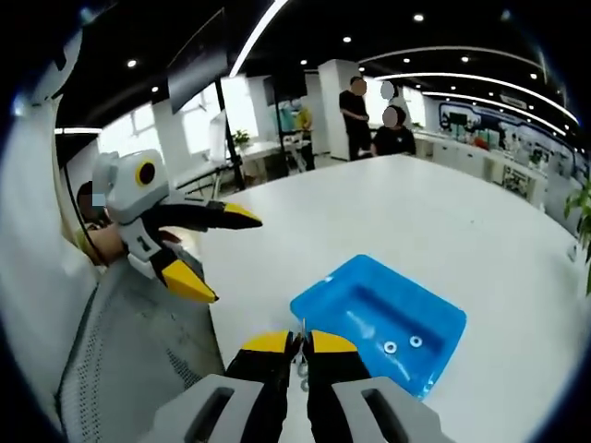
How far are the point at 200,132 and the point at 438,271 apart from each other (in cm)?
429.0

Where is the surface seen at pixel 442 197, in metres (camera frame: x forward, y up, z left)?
(0.487, 0.125, -0.459)

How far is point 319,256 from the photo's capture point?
350mm

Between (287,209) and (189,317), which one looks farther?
(287,209)

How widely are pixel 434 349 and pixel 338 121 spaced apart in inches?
161.81

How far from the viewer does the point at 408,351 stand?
0.560 feet

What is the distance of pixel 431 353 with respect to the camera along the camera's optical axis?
157 millimetres

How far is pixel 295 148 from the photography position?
210.1 centimetres

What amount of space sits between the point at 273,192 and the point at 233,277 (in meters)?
0.409

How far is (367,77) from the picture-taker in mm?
3434

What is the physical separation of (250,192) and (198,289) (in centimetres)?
62.5

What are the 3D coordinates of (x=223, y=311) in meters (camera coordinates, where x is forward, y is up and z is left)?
(0.267, -0.114, 0.114)

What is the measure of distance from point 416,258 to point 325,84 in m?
4.326

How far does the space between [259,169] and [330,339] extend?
2987 millimetres

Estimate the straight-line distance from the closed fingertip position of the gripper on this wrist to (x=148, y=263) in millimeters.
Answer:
140

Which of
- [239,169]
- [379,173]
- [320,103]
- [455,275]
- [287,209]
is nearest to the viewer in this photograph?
[455,275]

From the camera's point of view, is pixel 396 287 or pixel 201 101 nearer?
pixel 396 287

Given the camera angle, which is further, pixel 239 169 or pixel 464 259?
pixel 239 169

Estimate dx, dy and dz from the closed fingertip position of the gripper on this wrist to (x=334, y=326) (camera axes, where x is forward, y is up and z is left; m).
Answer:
(0.097, -0.050, -0.042)

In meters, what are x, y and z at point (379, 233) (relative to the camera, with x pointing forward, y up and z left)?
(0.379, 0.005, -0.167)

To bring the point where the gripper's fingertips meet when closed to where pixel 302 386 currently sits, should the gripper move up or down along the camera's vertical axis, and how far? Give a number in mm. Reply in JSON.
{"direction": "down", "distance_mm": 99}

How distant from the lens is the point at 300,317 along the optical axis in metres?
0.189

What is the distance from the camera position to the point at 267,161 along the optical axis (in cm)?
273.2

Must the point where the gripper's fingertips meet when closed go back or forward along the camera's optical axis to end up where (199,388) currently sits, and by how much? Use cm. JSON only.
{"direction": "back", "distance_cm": 8.1}

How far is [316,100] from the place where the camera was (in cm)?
368.4

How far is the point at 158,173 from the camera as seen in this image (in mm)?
163

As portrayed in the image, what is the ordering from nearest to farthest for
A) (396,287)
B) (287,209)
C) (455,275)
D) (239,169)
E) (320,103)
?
(396,287), (455,275), (287,209), (239,169), (320,103)
